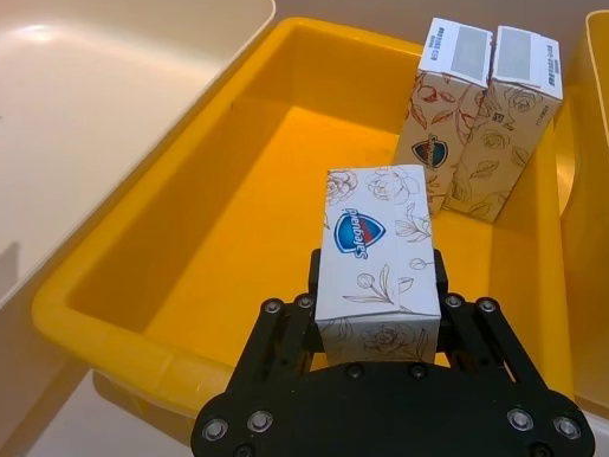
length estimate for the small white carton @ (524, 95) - 11.3 cm
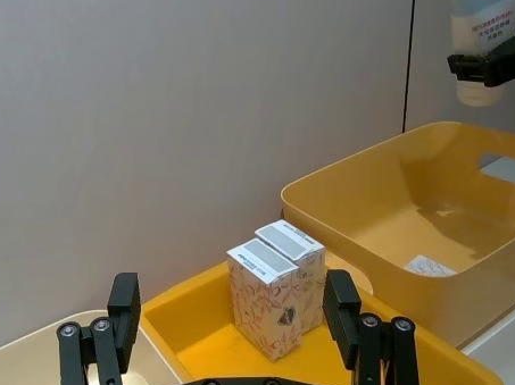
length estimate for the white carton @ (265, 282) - 11.1 cm
